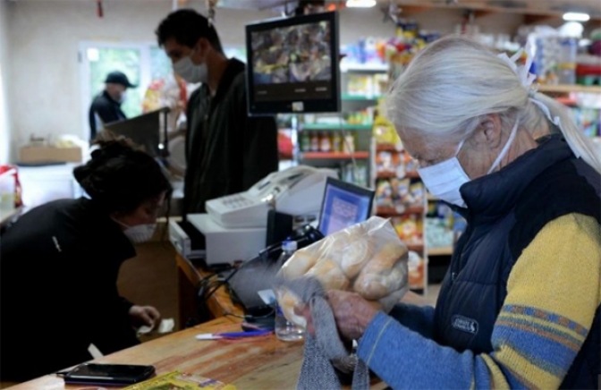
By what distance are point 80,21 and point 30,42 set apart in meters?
0.50

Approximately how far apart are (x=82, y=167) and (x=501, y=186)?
1.58 metres

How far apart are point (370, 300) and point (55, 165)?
457cm

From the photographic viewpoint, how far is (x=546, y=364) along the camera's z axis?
0.95m

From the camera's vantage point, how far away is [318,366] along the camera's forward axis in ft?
3.77

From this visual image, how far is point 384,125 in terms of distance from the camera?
17.5 feet

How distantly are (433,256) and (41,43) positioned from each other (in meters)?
4.22

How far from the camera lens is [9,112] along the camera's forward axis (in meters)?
5.71

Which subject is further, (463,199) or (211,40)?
(211,40)

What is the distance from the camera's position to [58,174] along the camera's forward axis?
15.3 feet

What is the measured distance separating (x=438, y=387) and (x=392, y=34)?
6.13 m

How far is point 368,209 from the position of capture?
190 cm

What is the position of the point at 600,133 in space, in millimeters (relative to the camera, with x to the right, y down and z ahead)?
(2896, -591, 6109)

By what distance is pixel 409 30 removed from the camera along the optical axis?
629 cm

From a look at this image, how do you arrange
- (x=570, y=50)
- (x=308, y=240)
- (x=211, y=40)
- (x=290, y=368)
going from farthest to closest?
1. (x=570, y=50)
2. (x=211, y=40)
3. (x=308, y=240)
4. (x=290, y=368)

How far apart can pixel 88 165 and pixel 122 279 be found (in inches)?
47.7

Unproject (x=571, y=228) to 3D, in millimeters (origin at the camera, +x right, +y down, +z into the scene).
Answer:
(423, 52, 985)

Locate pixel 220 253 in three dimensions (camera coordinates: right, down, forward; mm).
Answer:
(-297, 218, 2352)

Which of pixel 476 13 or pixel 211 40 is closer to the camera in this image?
pixel 211 40

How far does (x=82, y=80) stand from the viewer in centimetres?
612

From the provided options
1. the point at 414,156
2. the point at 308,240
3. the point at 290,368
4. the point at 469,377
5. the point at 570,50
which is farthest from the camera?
the point at 570,50

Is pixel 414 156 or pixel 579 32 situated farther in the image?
pixel 579 32

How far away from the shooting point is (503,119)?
1.14 meters
